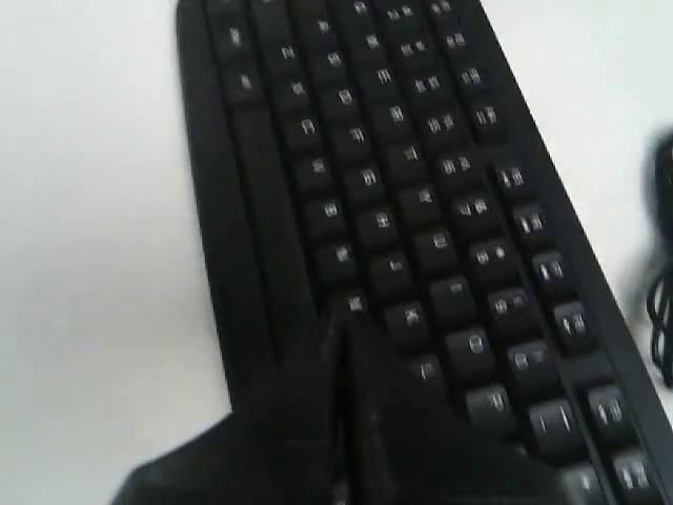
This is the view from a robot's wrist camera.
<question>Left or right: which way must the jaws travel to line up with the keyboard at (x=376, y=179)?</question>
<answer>right</answer>
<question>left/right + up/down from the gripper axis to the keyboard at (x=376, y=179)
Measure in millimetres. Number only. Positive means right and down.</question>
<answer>16, -21</answer>
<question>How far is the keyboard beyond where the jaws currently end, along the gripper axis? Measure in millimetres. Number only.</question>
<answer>102</answer>
